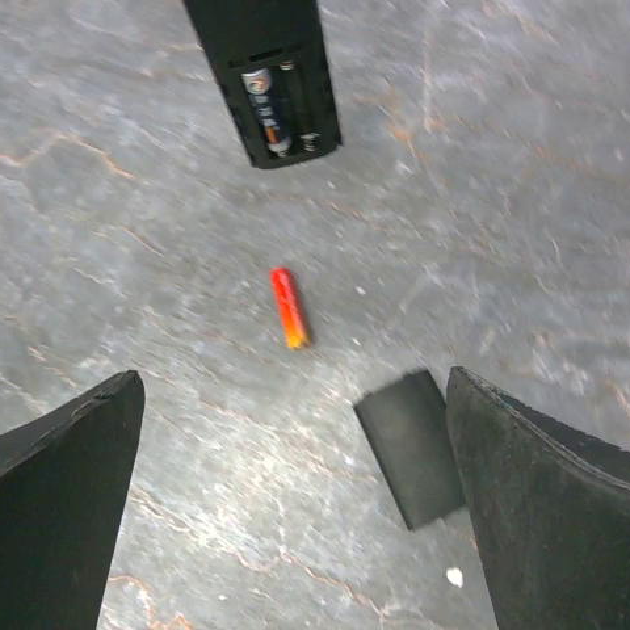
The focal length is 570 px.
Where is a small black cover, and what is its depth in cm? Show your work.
Location: (411, 445)
Endpoints: (389, 382), (448, 513)
Apparent size = √((448 - 389)² + (513 - 382)²) = 144 px
Physical size ≈ 6.2 cm
Distance from the camera = focal length · physical size / apparent size = 570 · 6.2 / 144 = 24.5 cm
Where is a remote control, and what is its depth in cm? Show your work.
Location: (259, 40)
Endpoints: (219, 86), (328, 65)
Apparent size = √((328 - 219)² + (86 - 65)²) = 111 px
Physical size ≈ 3.8 cm
Distance from the camera = focal length · physical size / apparent size = 570 · 3.8 / 111 = 19.5 cm
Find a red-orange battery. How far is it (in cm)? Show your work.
Location: (289, 306)
Endpoints: (279, 268), (300, 349)
Apparent size = √((300 - 279)² + (349 - 268)²) = 84 px
Physical size ≈ 4.4 cm
Distance from the camera = focal length · physical size / apparent size = 570 · 4.4 / 84 = 29.9 cm
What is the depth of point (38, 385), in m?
0.34
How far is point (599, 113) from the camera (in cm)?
26.9
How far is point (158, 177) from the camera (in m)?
0.35
